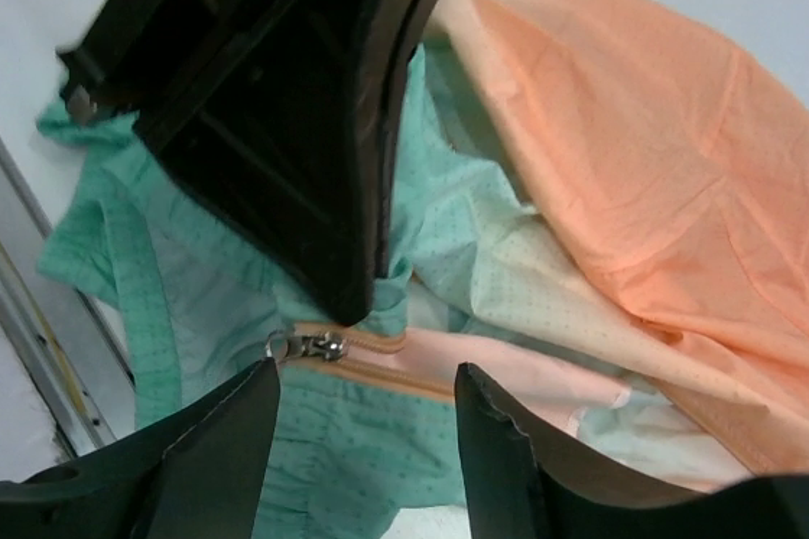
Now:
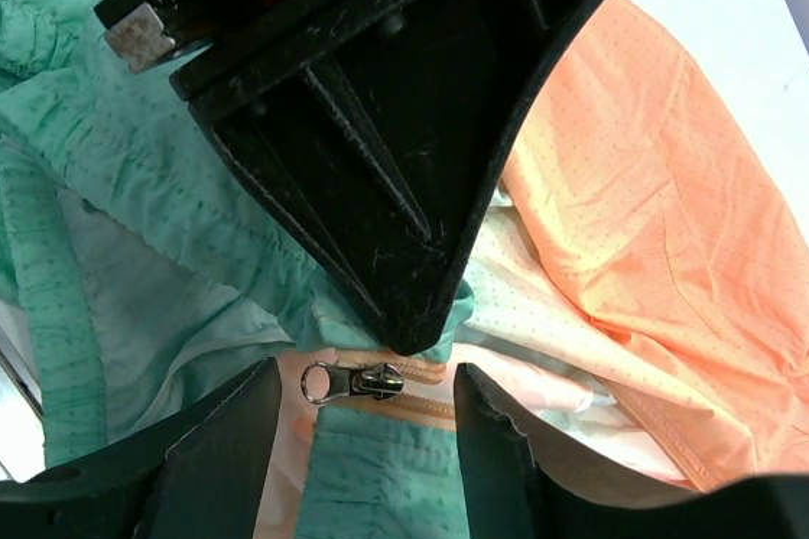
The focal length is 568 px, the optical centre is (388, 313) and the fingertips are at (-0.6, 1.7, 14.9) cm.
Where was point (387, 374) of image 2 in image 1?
[331, 340]
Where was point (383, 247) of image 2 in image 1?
[305, 237]
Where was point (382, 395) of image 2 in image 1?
[327, 356]
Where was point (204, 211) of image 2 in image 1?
[219, 227]
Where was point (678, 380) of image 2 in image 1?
[734, 379]
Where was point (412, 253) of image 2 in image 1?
[327, 240]
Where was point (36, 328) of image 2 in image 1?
[129, 325]
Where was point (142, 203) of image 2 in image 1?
[184, 225]
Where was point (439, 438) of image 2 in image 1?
[380, 397]
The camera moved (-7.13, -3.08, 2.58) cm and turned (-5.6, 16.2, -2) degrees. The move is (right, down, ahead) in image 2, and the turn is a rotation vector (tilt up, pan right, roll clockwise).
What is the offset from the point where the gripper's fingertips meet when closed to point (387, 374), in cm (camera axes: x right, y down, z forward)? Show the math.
Match in image 1: (331, 340)
Lens distortion: small
Corrected for the turn = (331, 340) rotated by (5.6, -16.2, 2) degrees = (159, 279)
Parallax in x = 159 - 387 = -228 px
Pixels from centre = 159 - 388 = -229 px
Depth = (focal length * move right - pixels from centre * move ahead) / parallax = (568 * (-7.13) - (-229) * 2.58) / (-228) = (-4049.84 - (-590.82)) / (-228) = -3459.02 / (-228) = 15.2 cm
Right of the camera = (x - centre x) * depth / focal length = (387 - 388) * 15.2 / 568 = 0.0 cm
Down from the camera = (y - centre y) * depth / focal length = (374 - 313) * 15.2 / 568 = 1.6 cm
Offset = (right, down, depth) - fingertips = (0.0, 1.6, 15.2) - (-0.6, 1.7, 14.9) = (0.6, -0.1, 0.3) cm
Would the fingertips close on that exact spot? yes
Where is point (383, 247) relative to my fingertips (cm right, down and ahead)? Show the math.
Match in image 1: (305, 237)
Lens distortion: small
Corrected for the turn = (305, 237) rotated by (5.6, -16.2, 2) degrees = (130, 164)
Parallax in x = 130 - 383 = -253 px
Pixels from centre = 130 - 388 = -258 px
Depth = (focal length * move right - pixels from centre * move ahead) / parallax = (568 * (-7.13) - (-258) * 2.58) / (-253) = (-4049.84 - (-665.64)) / (-253) = -3384.2 / (-253) = 13.4 cm
Right of the camera = (x - centre x) * depth / focal length = (383 - 388) * 13.4 / 568 = -0.1 cm
Down from the camera = (y - centre y) * depth / focal length = (247 - 313) * 13.4 / 568 = -1.6 cm
Offset = (right, down, depth) - fingertips = (-0.1, -1.6, 13.4) - (-0.6, 1.7, 14.9) = (0.5, -3.3, -1.5) cm
Would the fingertips close on that exact spot? no
